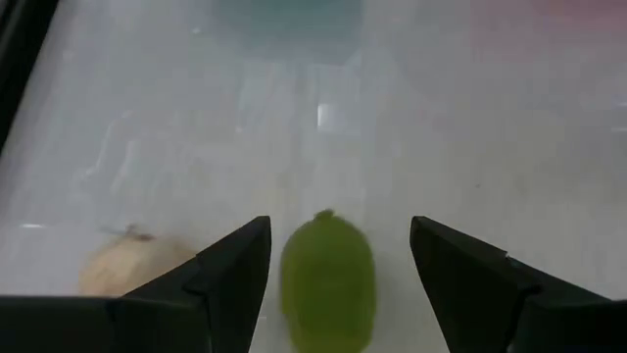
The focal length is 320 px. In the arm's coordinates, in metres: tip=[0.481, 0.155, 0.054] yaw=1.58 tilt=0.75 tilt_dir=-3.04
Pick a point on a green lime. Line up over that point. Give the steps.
Green lime: pixel (328, 285)
Where the gripper would land: (345, 254)
Gap right in the image ≈ -0.008 m
Gap up in the image ≈ -0.013 m
Image right, in the arm's axes = (cos(yaw), sin(yaw)) = (cos(1.58), sin(1.58)) = (-0.009, 1.000)
Image up, in the arm's axes = (-sin(yaw), cos(yaw)) = (-1.000, -0.009)
Move = gap right × image right + gap up × image up = -0.008 × (-0.009, 1.000) + (-0.013) × (-1.000, -0.009) = (0.013, -0.008) m
New position = tip + move = (0.481, 0.155) + (0.013, -0.008) = (0.494, 0.147) m
Length of the move = √(0.013² + (-0.008)²) = 0.015 m
Lined up already (within 0.02 m)? 0.015 < 0.02, so yes
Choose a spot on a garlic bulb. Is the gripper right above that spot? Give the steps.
Garlic bulb: pixel (116, 272)
Where the gripper would land: (345, 254)
Gap right in the image ≈ -0.084 m
Gap up in the image ≈ -0.011 m
Image right, in the arm's axes = (cos(yaw), sin(yaw)) = (cos(1.58), sin(1.58)) = (-0.009, 1.000)
Image up, in the arm's axes = (-sin(yaw), cos(yaw)) = (-1.000, -0.009)
Move = gap right × image right + gap up × image up = -0.084 × (-0.009, 1.000) + (-0.011) × (-1.000, -0.009) = (0.012, -0.084) m
New position = tip + move = (0.481, 0.155) + (0.012, -0.084) = (0.493, 0.071) m
Length of the move = √(0.012² + (-0.084)²) = 0.085 m
Lined up (within 0.02 m)? 0.085 ≥ 0.02, so no
